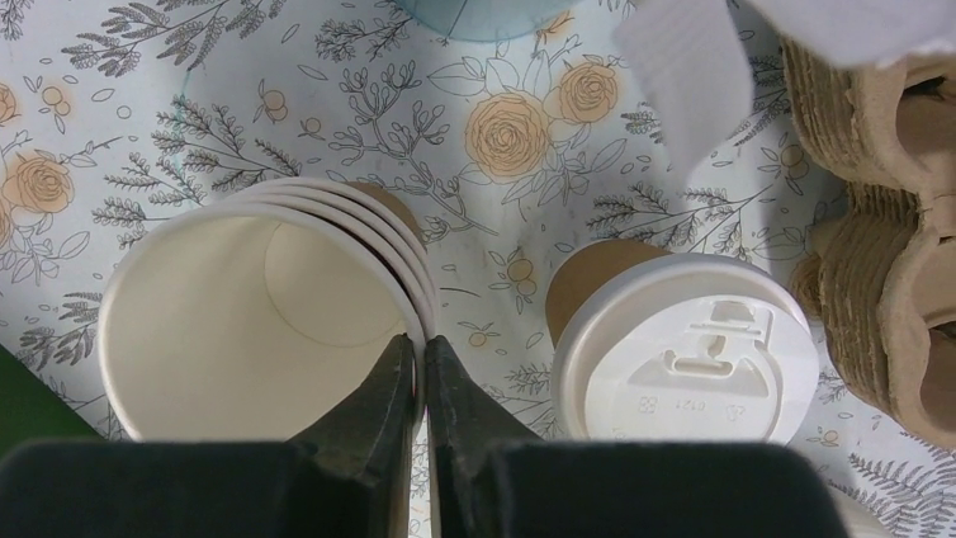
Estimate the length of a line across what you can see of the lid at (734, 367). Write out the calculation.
Actual span ≈ 7.3 cm
Edge pixels: (595, 367), (818, 367)
Span in pixels = 818 − 595 = 223 px
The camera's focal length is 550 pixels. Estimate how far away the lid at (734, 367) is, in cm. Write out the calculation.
Depth = focal length × actual span / span in pixels = 550 × 7.3 / 223 = 18.0 cm
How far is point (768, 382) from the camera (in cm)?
18.1
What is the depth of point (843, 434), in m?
0.306
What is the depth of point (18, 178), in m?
0.257
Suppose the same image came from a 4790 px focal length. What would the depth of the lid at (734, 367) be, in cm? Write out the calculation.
Depth = focal length × actual span / span in pixels = 4790 × 7.3 / 223 = 156.8 cm
